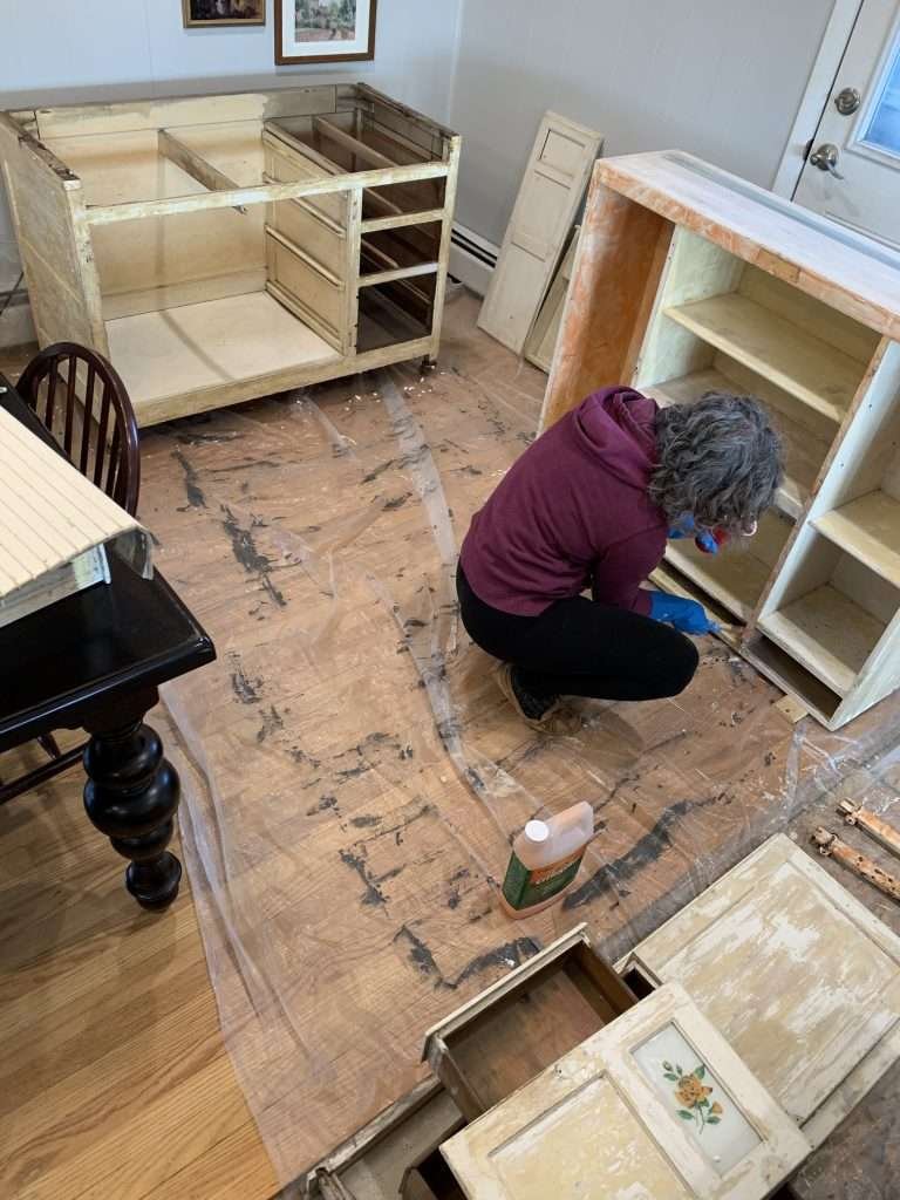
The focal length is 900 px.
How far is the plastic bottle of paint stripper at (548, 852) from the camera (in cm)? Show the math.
Edges: (573, 805), (527, 914)
Actual span ≈ 22.0 cm
Span in the image = √((573 − 527)² + (914 − 805)²) = 118 px
Depth = focal length × actual span / span in the image = 900 × 22.0 / 118 = 167.8 cm
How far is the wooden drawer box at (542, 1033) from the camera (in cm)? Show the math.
Edges: (441, 1084), (610, 964)
Actual span ≈ 29.7 cm
Span in the image = √((610 − 441)² + (1084 − 964)²) = 207 px
Depth = focal length × actual span / span in the image = 900 × 29.7 / 207 = 129.1 cm
